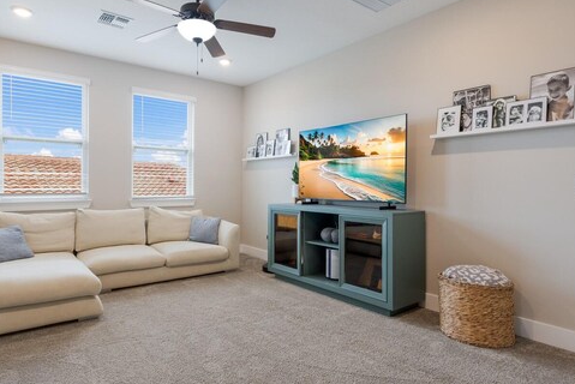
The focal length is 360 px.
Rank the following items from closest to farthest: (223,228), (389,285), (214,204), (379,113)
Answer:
(389,285) → (379,113) → (223,228) → (214,204)

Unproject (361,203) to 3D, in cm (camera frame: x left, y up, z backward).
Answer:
(-75, -12, -371)

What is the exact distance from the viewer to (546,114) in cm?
264

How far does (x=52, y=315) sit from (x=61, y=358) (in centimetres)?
56

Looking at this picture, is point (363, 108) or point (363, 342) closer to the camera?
point (363, 342)

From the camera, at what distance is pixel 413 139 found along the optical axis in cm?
350

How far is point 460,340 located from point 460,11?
2684 millimetres

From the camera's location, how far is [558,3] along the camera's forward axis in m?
2.66

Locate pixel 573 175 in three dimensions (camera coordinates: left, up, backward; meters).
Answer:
(-1.96, 0.11, -2.60)

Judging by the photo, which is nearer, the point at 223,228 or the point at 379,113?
the point at 379,113

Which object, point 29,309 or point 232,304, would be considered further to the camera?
point 232,304

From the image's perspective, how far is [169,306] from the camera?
322 cm

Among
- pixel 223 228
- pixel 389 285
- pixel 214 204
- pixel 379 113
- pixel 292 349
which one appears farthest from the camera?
pixel 214 204

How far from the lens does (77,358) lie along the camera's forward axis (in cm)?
222

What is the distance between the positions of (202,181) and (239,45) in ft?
7.10

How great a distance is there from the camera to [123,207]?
184 inches

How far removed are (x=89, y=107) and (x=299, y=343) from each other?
12.6 ft

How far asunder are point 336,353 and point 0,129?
4218 millimetres

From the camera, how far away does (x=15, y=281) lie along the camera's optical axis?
98.2 inches

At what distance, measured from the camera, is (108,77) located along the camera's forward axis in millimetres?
4515

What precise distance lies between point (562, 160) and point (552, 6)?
111 cm

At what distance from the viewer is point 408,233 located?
3.23m

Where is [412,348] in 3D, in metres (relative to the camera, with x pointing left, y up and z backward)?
(-0.85, -1.08, -2.53)
